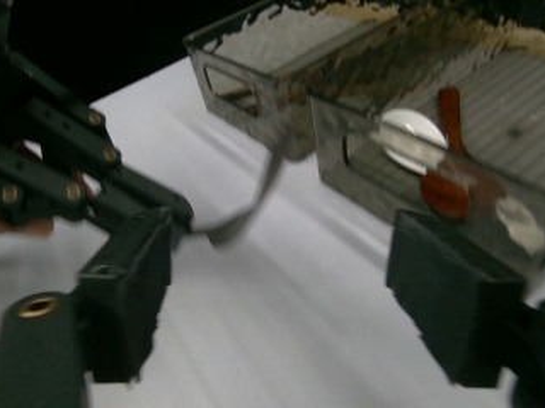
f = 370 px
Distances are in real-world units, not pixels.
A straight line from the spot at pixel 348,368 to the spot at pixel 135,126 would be 33.6 centimeters long.
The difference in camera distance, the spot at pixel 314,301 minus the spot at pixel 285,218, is -5.0 centimeters.
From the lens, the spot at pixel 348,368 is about 18.8 centimeters away.
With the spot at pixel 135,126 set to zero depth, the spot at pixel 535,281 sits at -21.5 centimeters.
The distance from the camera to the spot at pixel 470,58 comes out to 34.9 centimeters.
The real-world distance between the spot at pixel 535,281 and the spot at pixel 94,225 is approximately 21.1 centimeters.
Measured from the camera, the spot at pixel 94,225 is 15.7 centimeters away.
